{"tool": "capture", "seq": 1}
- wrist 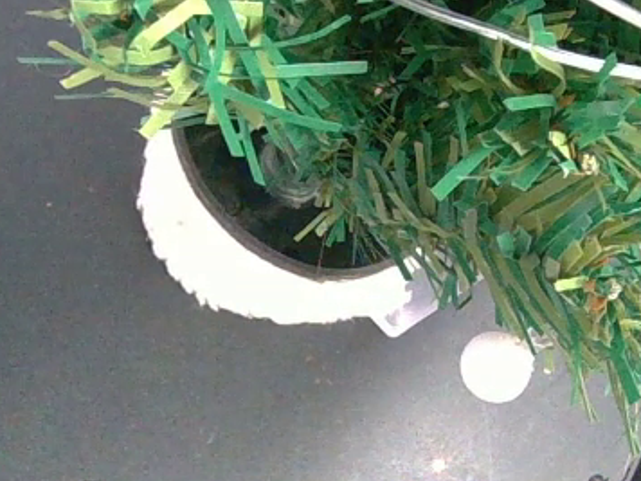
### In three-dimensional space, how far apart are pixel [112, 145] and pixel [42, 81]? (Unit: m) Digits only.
0.034

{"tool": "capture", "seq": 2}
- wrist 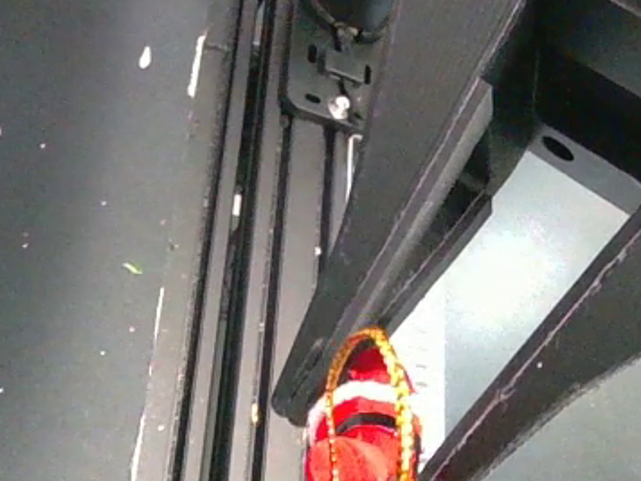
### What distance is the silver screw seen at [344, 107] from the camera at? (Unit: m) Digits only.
0.456

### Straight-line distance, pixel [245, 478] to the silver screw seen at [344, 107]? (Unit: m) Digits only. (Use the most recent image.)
0.236

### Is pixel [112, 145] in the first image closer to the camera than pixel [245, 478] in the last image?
yes

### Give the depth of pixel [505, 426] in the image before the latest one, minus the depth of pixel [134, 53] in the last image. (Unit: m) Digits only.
-0.107

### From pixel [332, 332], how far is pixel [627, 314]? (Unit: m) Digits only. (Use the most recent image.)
0.043

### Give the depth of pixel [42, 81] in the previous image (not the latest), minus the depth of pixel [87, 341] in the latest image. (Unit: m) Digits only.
-0.067

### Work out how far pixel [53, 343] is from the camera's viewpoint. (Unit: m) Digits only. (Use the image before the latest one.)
0.241

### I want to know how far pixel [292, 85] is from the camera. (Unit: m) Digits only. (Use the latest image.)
0.443

